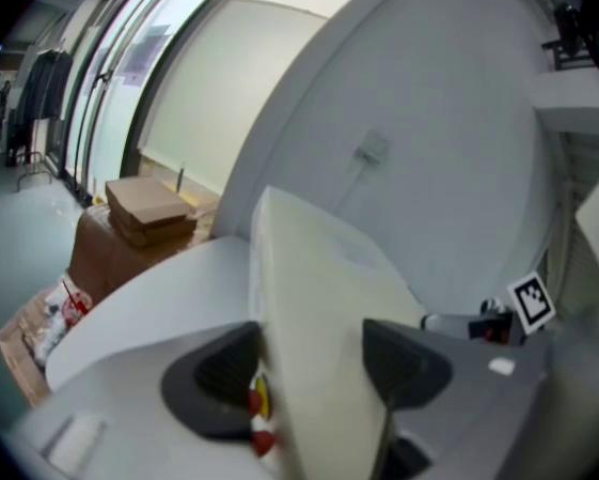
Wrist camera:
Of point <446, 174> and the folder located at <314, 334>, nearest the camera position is the folder located at <314, 334>.
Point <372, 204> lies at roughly 535 mm from the camera.
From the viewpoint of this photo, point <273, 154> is 495 mm away.
